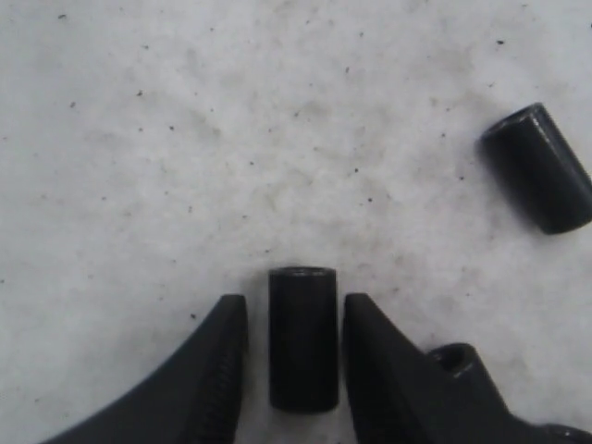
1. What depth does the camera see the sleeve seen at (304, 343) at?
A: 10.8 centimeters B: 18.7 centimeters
A
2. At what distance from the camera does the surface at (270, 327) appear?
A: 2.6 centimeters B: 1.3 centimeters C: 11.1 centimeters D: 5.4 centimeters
C
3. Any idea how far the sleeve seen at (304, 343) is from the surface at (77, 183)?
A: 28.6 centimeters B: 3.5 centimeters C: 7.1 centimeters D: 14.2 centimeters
C
